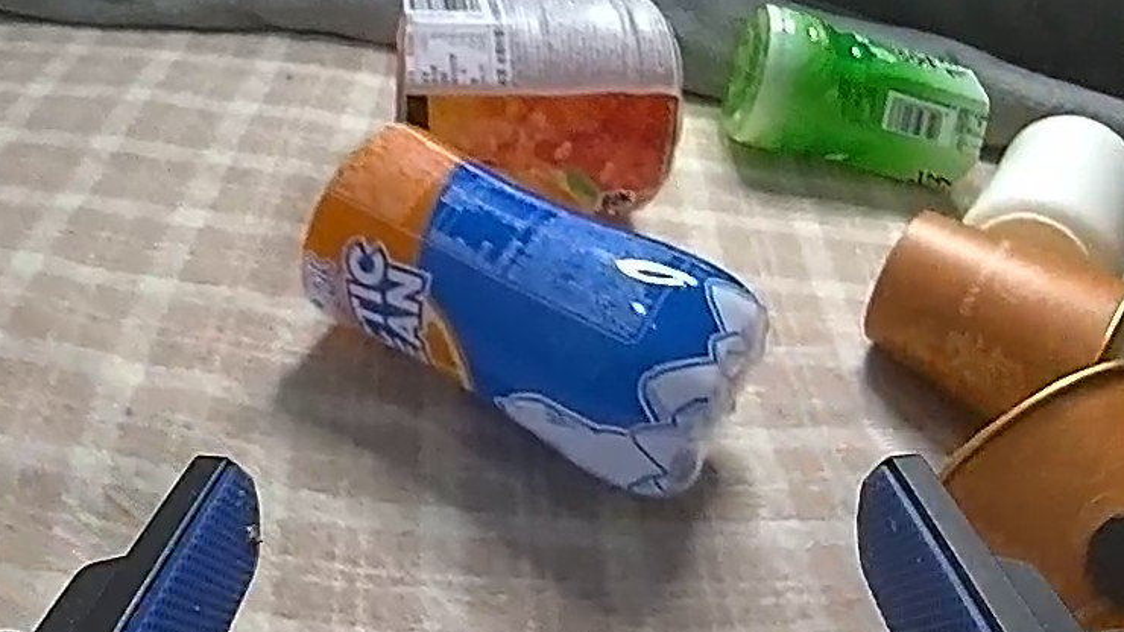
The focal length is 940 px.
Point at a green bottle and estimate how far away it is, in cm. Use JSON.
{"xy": [817, 90], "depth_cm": 40.0}
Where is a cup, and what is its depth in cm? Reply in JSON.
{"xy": [995, 322], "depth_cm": 28.3}
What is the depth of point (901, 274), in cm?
30.9
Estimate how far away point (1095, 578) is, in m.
0.166
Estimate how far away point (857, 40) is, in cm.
41.7
